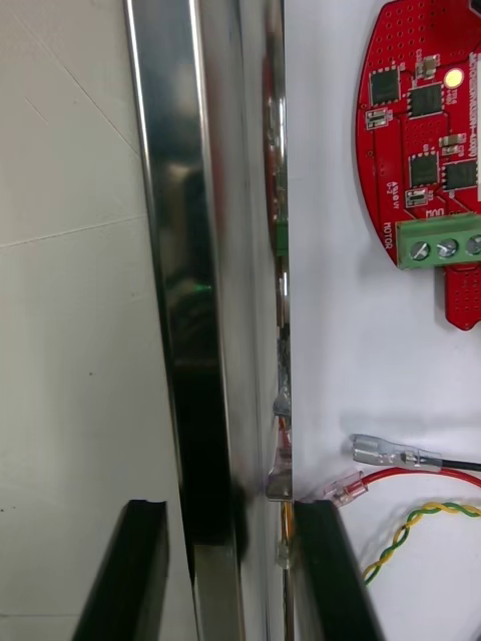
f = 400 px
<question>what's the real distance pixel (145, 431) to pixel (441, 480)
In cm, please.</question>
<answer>8.5 cm</answer>
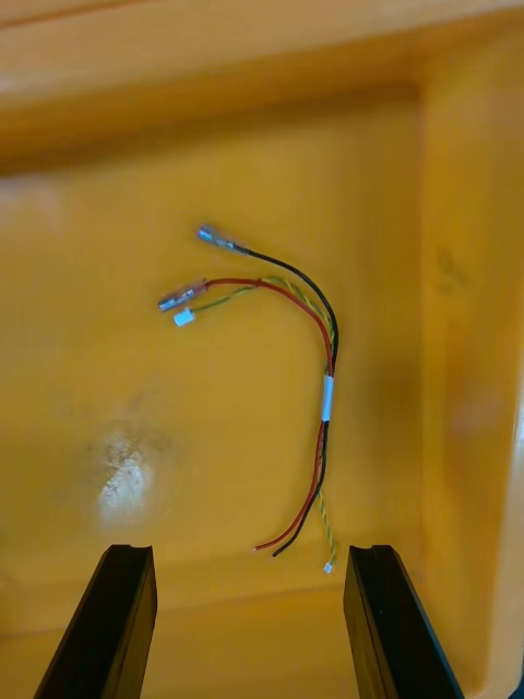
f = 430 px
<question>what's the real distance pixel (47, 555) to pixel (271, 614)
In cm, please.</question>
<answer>13.8 cm</answer>
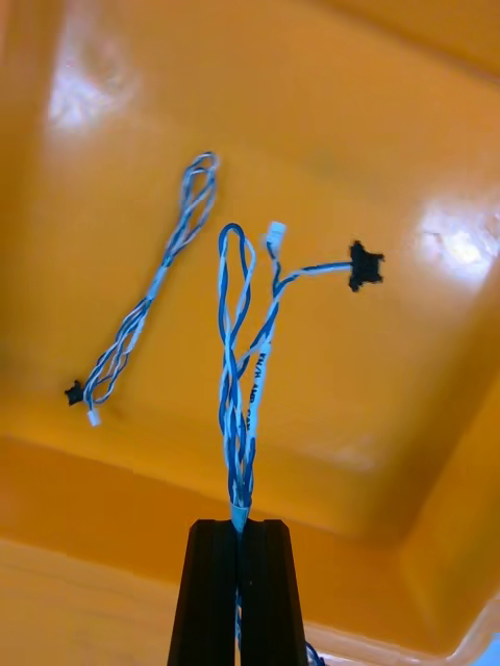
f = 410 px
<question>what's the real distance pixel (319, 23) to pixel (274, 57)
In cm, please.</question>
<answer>2.5 cm</answer>
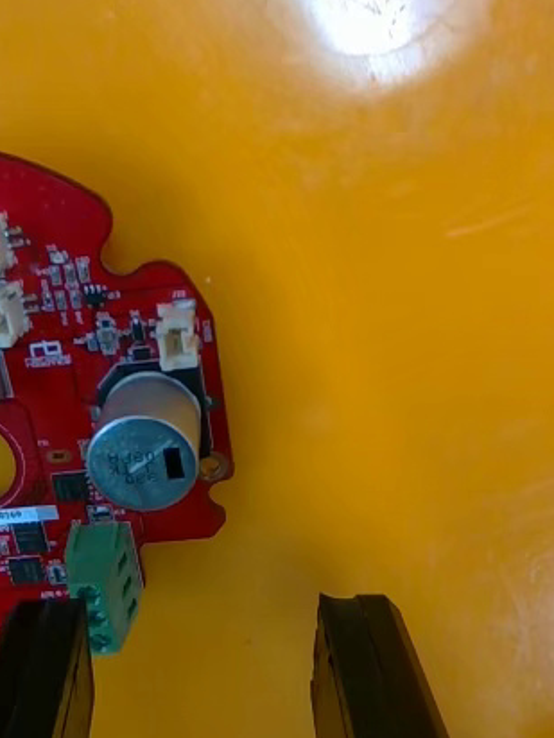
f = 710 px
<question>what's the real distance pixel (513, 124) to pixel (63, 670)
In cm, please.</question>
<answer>10.4 cm</answer>
